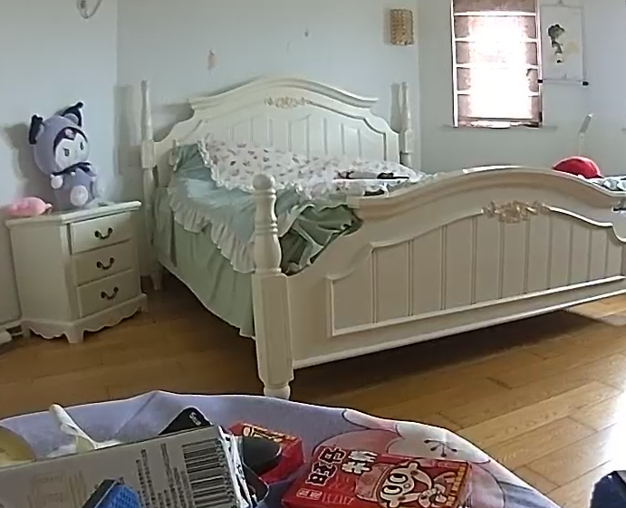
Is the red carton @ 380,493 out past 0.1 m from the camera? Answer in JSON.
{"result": true}
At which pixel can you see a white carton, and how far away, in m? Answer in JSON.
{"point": [164, 483], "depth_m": 0.21}
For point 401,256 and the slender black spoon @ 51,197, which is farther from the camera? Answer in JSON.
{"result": null}
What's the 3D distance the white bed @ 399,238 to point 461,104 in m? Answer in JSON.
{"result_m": 2.63}
